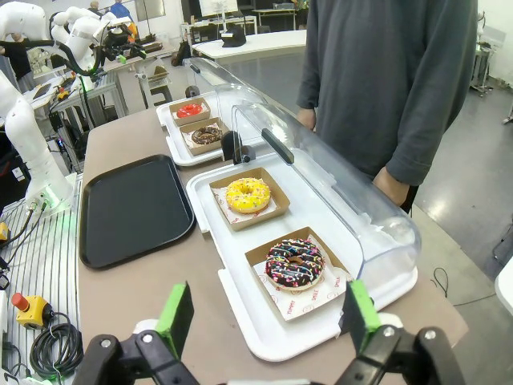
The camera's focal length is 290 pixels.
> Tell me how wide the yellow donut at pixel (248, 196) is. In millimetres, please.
89 millimetres
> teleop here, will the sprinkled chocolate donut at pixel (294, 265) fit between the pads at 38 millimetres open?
no
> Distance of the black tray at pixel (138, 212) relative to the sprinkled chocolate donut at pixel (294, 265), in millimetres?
384 millimetres
